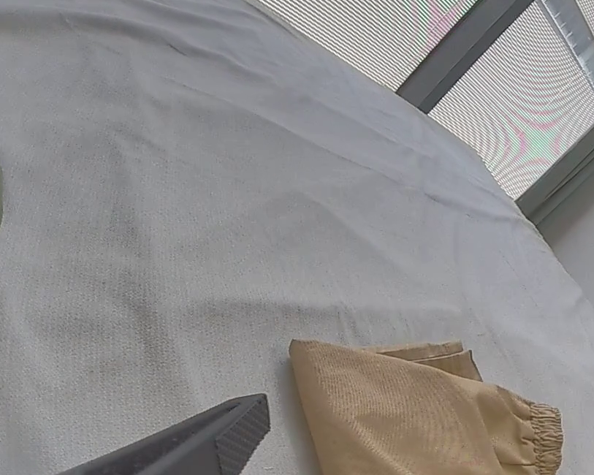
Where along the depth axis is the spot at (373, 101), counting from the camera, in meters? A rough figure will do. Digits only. 0.95
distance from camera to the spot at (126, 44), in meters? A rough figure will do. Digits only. 0.41
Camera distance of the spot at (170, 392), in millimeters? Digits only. 212
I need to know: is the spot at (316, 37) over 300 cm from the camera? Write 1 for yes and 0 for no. 0
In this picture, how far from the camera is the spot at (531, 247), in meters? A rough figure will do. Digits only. 0.92
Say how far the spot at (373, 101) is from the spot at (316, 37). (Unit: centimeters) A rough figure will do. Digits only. 43
